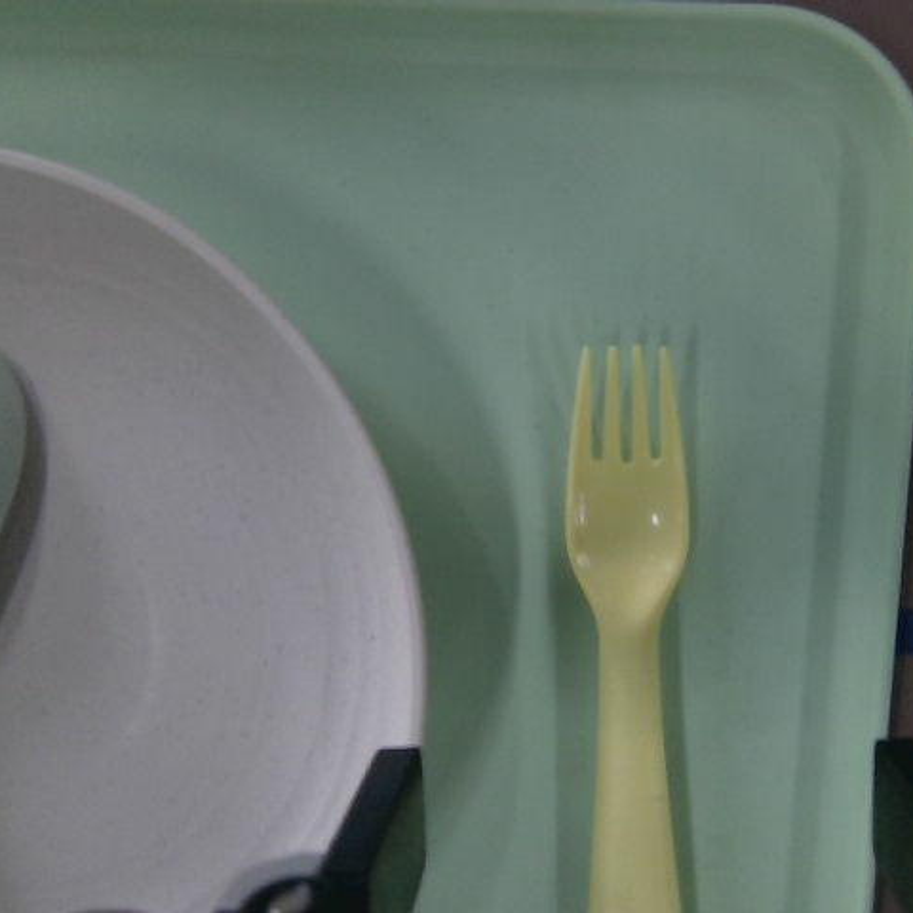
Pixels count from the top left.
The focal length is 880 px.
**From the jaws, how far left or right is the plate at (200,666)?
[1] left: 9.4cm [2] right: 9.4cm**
[1]

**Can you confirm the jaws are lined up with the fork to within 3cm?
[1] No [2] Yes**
[1]

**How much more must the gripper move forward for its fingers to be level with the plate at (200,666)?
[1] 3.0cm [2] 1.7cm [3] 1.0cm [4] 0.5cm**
[1]

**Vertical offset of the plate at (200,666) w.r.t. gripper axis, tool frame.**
Up: 1.0cm.

